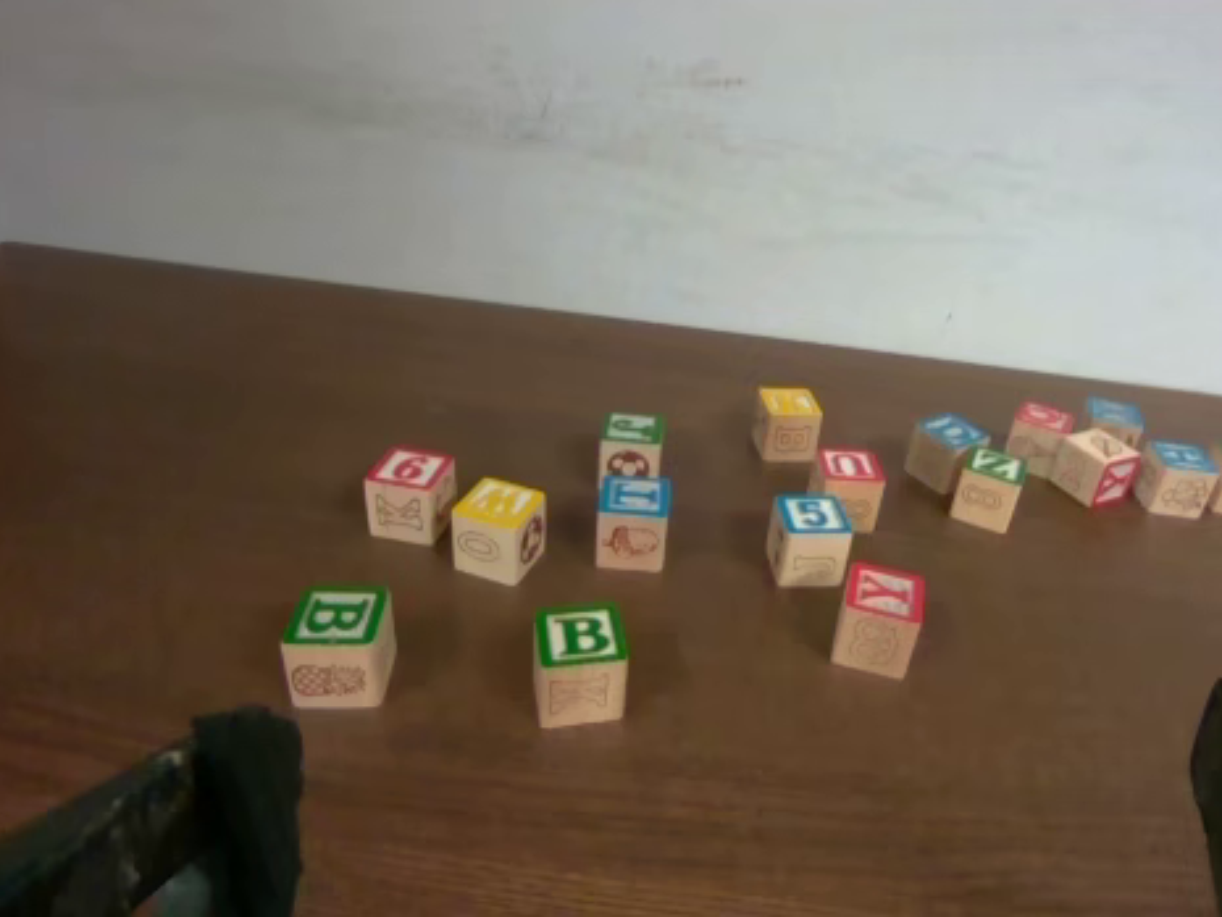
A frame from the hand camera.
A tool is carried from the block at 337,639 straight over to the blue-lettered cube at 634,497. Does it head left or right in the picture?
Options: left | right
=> right
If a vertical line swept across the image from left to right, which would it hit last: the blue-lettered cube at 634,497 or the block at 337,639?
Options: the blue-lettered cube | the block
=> the blue-lettered cube
